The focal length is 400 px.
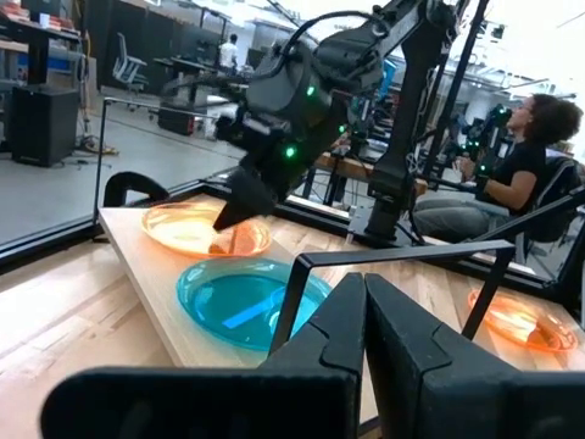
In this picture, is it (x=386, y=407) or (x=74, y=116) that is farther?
(x=74, y=116)

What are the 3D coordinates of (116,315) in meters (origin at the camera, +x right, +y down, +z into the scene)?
(-0.171, 0.094, 0.403)

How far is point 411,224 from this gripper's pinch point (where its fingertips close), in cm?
69.6

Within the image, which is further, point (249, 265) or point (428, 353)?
point (249, 265)

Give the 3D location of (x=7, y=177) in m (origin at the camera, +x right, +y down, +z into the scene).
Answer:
(-1.967, -0.291, 2.931)

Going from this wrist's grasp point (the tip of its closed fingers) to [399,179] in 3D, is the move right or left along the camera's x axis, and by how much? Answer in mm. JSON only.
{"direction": "right", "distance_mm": 170}

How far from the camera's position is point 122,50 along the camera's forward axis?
4.847m

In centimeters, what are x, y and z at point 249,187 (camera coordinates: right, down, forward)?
(-4.2, -3.2, 40.2)

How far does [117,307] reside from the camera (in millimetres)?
414

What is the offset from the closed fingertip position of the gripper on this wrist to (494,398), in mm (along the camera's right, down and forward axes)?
(-1, -2, -70)

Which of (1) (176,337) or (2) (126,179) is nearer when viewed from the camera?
(1) (176,337)

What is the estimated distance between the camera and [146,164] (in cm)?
372.2

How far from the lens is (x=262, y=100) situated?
1.268 feet

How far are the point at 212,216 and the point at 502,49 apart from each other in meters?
4.551

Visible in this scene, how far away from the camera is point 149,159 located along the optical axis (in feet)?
12.841

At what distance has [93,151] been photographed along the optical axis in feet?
12.634

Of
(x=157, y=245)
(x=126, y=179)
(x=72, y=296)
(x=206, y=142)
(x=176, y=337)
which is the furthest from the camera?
(x=206, y=142)

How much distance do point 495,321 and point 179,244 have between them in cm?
45.4

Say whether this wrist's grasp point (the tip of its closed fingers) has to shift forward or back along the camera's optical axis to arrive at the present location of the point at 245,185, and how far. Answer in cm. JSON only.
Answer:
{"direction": "forward", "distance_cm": 29.4}

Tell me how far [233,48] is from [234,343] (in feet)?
14.926

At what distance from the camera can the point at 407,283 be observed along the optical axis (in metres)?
0.625

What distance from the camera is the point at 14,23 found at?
11.066 ft

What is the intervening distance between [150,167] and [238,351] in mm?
3569

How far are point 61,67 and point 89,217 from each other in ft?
13.942

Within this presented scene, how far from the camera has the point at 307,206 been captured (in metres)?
0.840

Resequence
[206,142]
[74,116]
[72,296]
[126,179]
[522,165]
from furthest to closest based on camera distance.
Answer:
[206,142], [74,116], [522,165], [126,179], [72,296]
